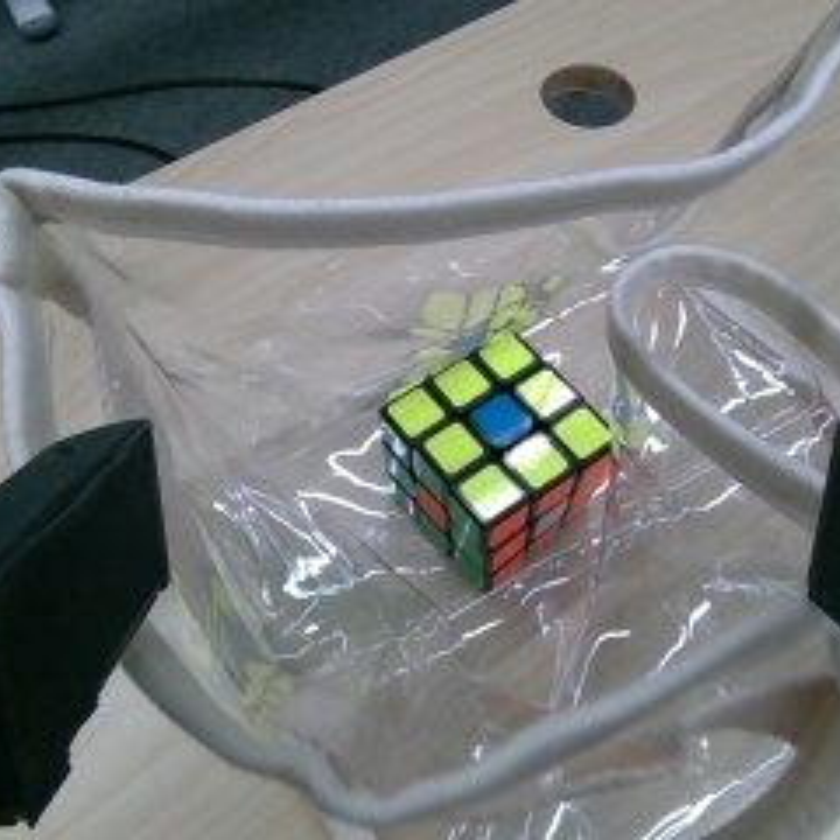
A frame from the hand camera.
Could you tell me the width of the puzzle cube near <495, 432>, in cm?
Around 7.0 cm.
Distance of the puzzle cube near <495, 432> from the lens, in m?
Around 0.244 m.
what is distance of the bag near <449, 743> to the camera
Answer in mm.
Around 249 mm.
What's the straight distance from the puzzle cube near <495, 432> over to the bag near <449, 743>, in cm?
Around 10.3 cm.
